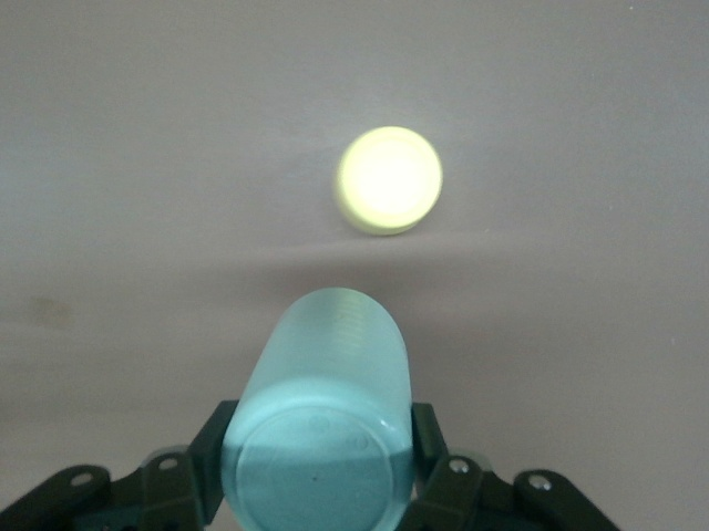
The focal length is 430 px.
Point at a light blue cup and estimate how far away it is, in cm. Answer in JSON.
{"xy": [316, 448], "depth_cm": 13.1}
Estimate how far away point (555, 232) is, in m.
0.319
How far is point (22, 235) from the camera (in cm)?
32.4
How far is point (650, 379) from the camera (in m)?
0.334
